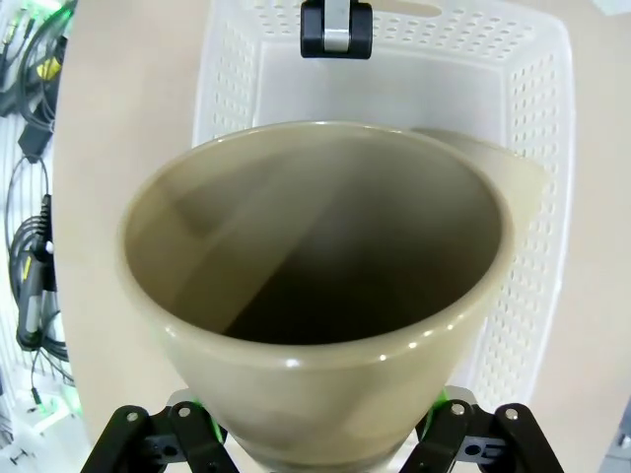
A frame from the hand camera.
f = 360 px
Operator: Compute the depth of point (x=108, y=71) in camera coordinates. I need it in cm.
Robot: around 25.3 centimetres
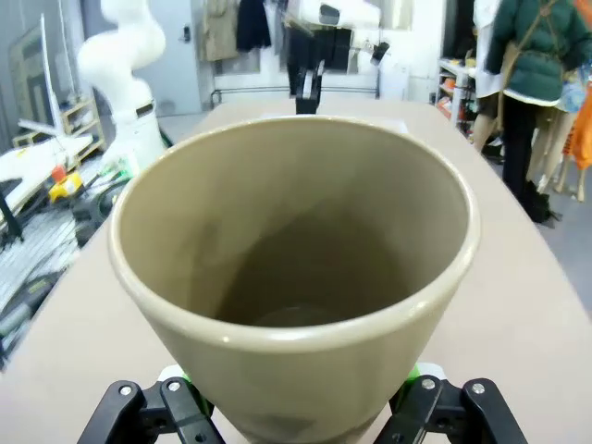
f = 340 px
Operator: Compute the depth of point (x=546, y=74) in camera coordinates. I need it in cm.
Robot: around 116.3 centimetres
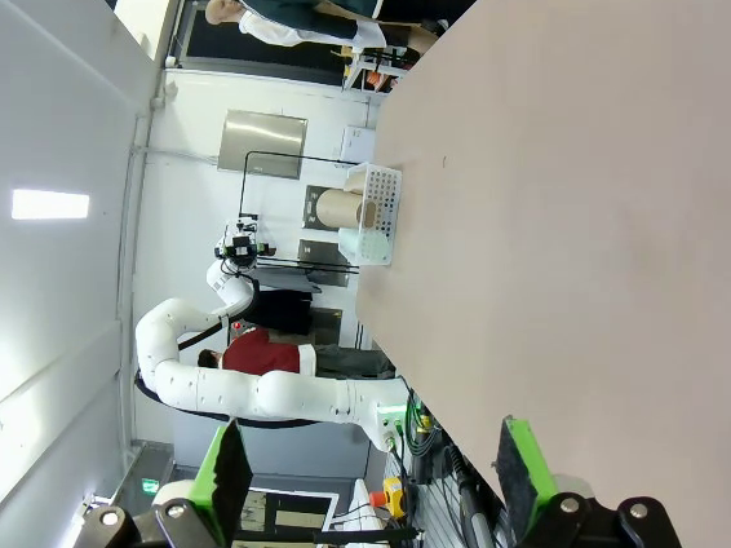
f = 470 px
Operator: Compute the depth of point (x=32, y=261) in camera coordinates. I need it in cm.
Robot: around 214.1 centimetres
